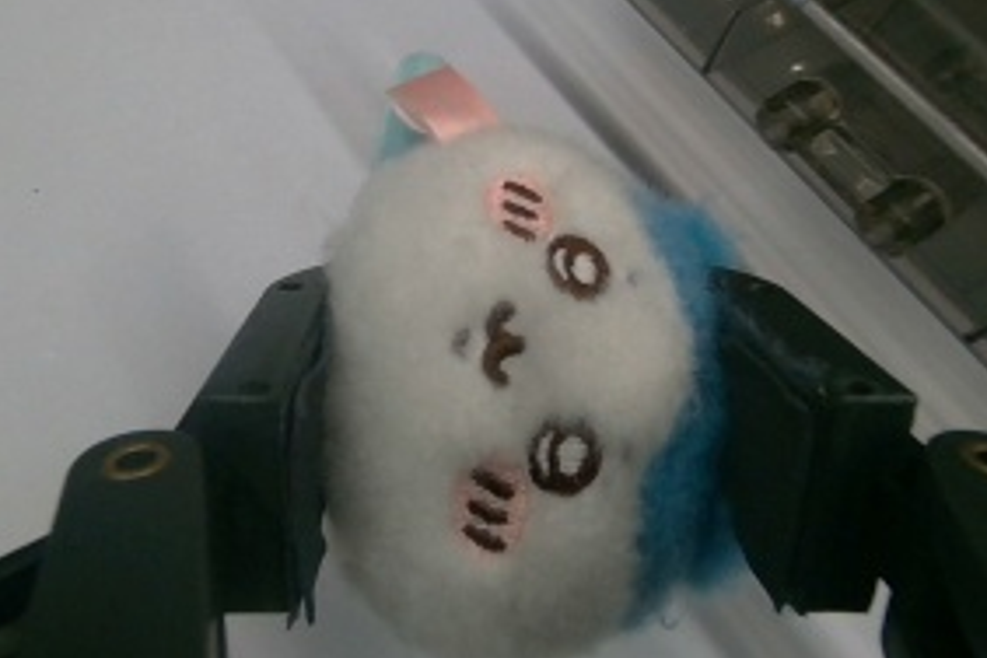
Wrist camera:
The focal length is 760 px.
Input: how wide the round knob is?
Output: approximately 15 millimeters
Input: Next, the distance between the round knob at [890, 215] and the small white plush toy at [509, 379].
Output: approximately 94 millimeters
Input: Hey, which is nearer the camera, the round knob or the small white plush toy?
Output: the small white plush toy
